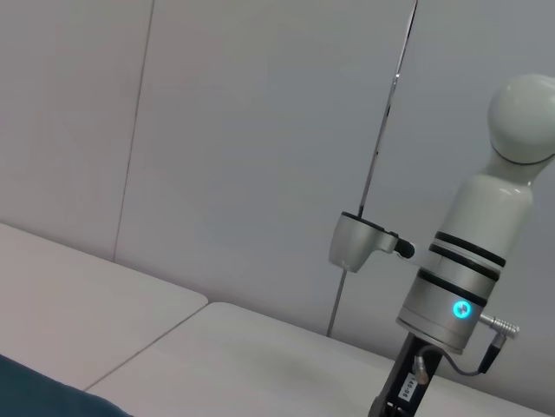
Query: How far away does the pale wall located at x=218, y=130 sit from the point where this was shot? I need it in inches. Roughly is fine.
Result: 32
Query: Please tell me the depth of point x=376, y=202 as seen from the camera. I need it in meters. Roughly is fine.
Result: 0.77
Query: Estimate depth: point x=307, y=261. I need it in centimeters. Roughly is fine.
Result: 81
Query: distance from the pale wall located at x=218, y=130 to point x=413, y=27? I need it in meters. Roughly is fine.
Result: 0.32
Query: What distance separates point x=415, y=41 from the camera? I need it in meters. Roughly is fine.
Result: 0.72
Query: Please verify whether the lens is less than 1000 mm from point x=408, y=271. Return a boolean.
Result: True
